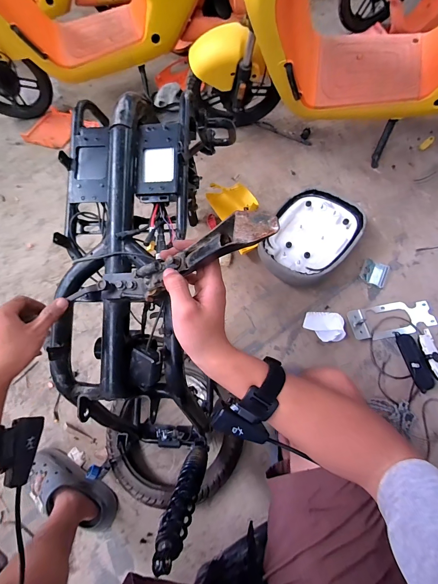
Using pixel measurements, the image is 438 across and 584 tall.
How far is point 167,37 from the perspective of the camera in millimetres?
1244

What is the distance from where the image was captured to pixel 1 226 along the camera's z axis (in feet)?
3.862

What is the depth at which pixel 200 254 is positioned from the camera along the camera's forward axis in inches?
11.48

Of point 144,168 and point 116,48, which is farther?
point 116,48

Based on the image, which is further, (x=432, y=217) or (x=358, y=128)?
(x=358, y=128)

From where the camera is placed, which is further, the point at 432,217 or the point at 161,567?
the point at 432,217

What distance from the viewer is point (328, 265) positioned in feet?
2.844

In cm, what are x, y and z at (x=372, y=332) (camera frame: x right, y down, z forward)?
(47.5, 12.5, 86.9)

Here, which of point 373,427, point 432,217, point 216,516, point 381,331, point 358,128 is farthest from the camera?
point 358,128

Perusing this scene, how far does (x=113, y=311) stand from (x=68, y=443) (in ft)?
1.980

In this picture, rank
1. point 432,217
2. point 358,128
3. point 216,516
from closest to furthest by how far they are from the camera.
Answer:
point 216,516 → point 432,217 → point 358,128

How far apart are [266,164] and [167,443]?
1.103 m

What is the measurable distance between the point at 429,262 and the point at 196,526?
41.43 inches

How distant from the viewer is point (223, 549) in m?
0.665

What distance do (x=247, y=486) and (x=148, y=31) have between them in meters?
1.735

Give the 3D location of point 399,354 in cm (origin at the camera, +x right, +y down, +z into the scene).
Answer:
(52.4, 18.2, 81.6)

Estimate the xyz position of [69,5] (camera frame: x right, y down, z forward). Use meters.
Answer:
(-0.823, -1.579, 1.549)

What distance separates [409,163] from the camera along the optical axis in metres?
1.140

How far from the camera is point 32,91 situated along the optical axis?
1.503 meters

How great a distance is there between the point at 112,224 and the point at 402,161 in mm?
1216

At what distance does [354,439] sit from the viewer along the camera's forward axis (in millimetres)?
297

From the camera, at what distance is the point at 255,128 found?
4.246 feet

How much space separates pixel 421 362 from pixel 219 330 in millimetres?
754
